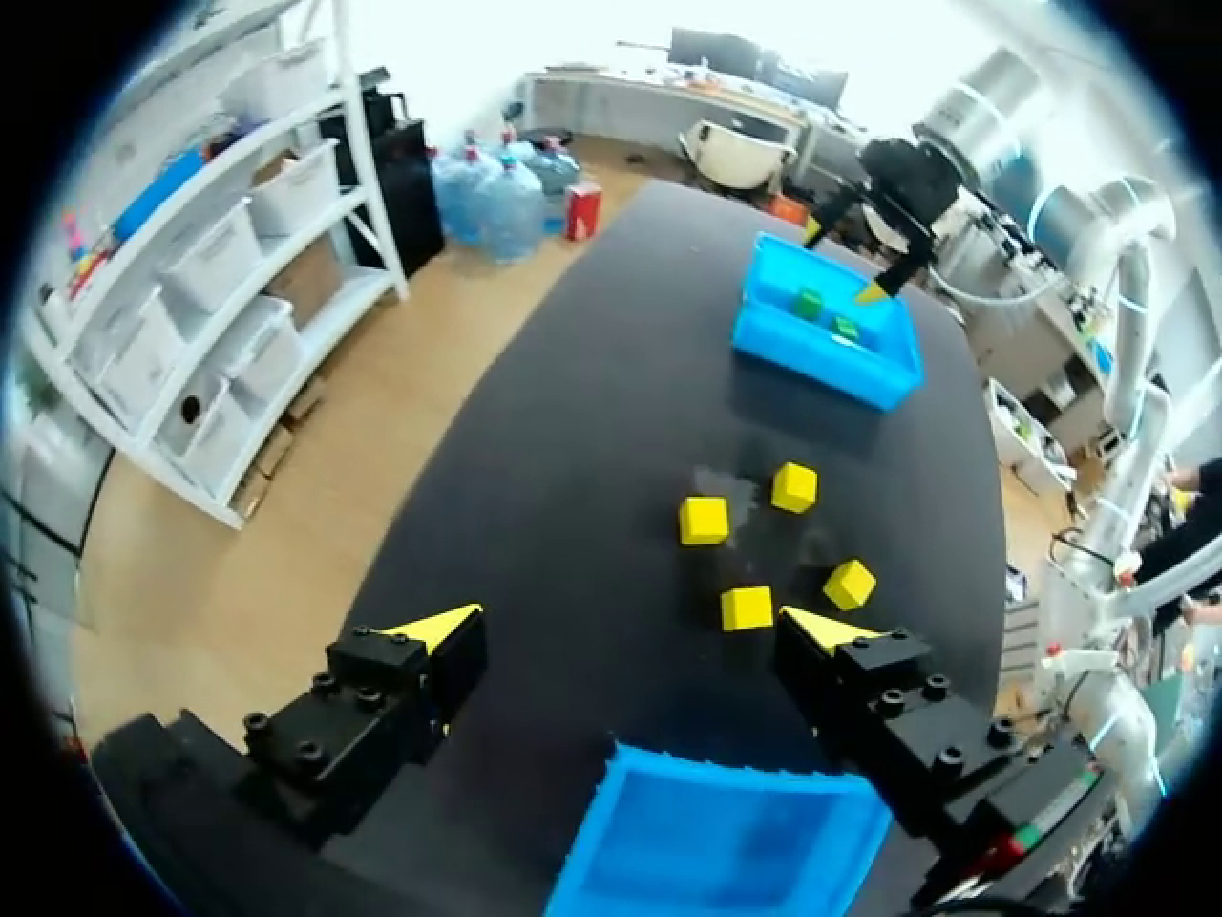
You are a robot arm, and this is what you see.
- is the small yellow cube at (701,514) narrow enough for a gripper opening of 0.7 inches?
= Nope.
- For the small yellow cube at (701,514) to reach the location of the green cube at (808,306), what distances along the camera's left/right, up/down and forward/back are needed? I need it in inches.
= 6.8 to the right, 9.5 up and 5.7 forward
